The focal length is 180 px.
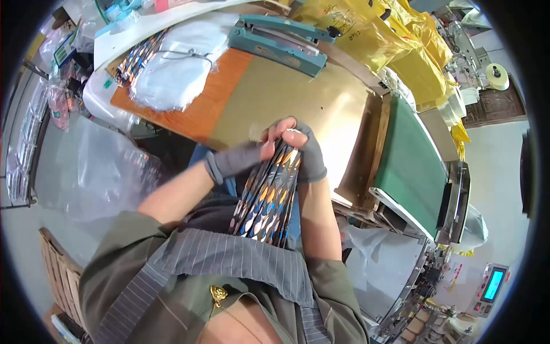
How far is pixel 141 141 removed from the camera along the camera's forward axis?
0.958 metres

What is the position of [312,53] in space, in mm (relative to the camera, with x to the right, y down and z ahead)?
(138, -363, 424)

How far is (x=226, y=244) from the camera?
22.0 cm

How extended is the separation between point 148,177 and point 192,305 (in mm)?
629

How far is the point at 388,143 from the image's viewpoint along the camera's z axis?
0.476m

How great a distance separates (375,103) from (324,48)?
0.307 metres

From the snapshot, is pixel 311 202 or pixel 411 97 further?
pixel 411 97

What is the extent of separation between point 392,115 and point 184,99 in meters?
0.683

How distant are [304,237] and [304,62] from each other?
0.487 metres

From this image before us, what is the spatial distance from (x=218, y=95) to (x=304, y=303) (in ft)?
1.641

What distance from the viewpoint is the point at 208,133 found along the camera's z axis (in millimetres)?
449

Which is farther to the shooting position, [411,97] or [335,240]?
[411,97]

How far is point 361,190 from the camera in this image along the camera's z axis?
0.553 m

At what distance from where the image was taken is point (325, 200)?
308mm

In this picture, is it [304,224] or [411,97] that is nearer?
[304,224]

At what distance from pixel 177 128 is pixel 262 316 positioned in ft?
1.497

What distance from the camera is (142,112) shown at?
388 millimetres

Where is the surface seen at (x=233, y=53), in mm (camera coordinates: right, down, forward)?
(-102, -371, 443)

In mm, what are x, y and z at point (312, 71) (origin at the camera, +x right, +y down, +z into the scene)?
(147, -326, 477)

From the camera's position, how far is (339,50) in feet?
1.544

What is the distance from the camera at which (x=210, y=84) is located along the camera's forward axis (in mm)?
432
